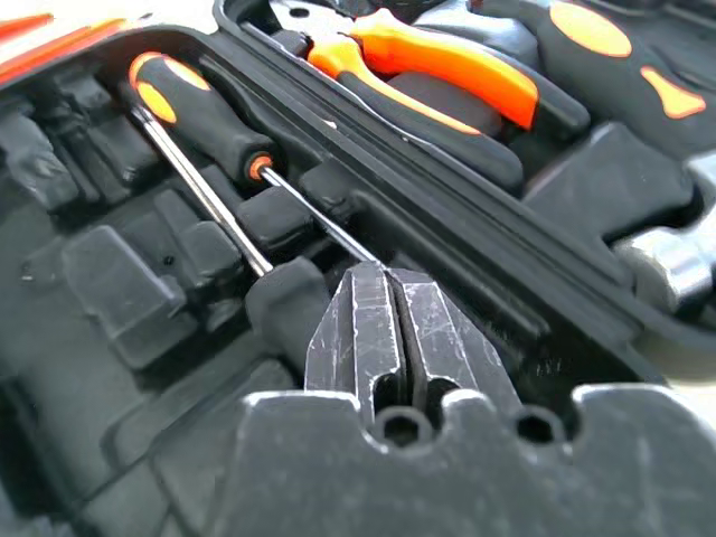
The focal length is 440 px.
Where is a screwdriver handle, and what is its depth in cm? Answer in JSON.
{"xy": [172, 90], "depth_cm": 16.8}
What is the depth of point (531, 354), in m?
0.113
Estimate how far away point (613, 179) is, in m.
0.132
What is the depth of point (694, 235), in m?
0.117
